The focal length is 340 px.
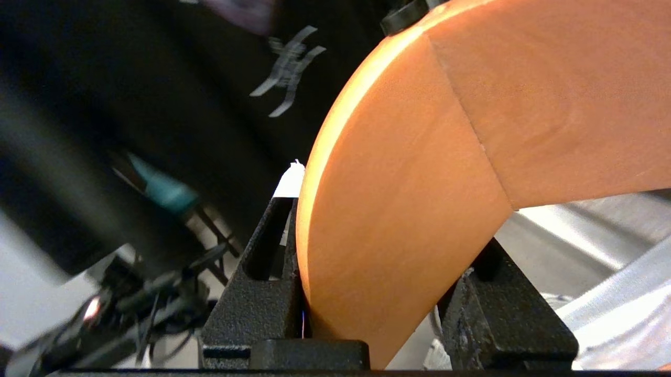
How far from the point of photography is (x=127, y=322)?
59.4 cm

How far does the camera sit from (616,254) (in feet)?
2.332

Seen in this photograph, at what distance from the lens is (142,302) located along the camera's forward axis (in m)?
0.585

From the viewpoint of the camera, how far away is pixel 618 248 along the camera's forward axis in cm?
69.4

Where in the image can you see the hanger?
[419, 184]

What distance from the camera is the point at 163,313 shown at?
0.589 metres
